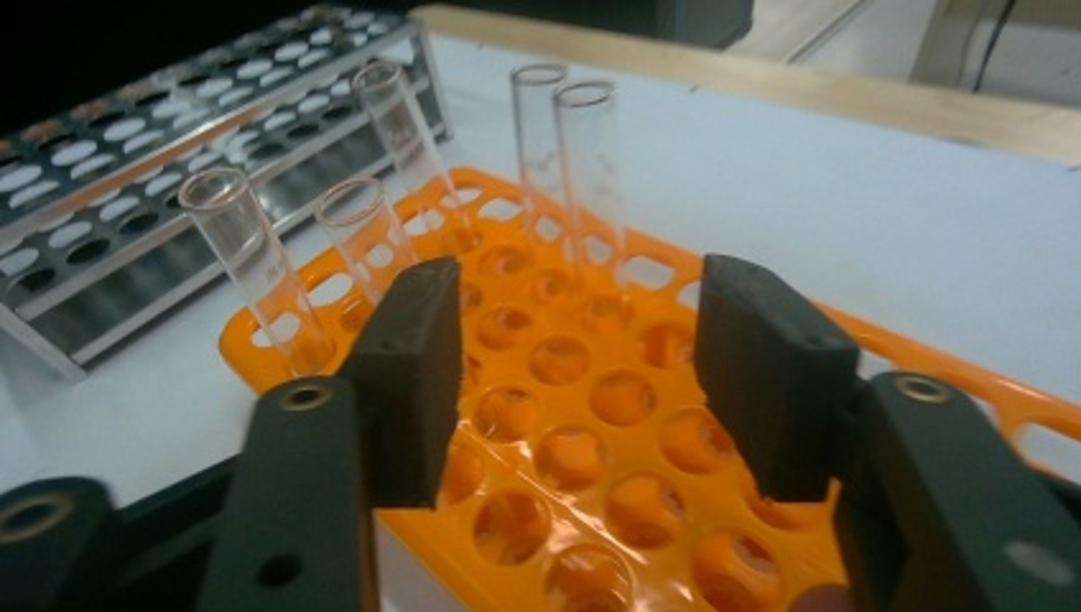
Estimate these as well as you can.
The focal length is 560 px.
> i need to know: does the tube at (220,200) go farther from the camera or closer to the camera when it's moved to the metal rack at (105,256)?
farther
> In the picture, would the tube at (220,200) be moved right or left to get to the orange plastic rack at (602,516)?
right
> To put the metal rack at (105,256) where the orange plastic rack at (602,516) is, should it go right or left in the photo?
right
> The orange plastic rack at (602,516) doesn't move, so does the metal rack at (105,256) have to travel farther from the camera or closer to the camera to get to it?
closer
